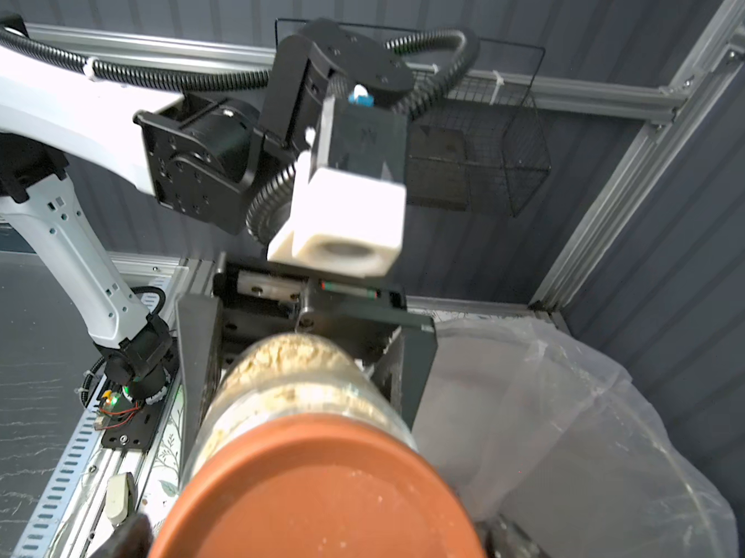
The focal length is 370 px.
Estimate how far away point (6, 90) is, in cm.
25.8
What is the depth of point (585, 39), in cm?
50.9
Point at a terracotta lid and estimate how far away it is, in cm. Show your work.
Position in the image: (316, 556)
Edges: (157, 538), (477, 538)
Size in the image = 477 − 157 = 320 px
True size ≈ 6.3 cm
Distance = focal length × true size ÷ size in the image = 370 × 6.3 ÷ 320 = 7.3 cm
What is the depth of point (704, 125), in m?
0.525
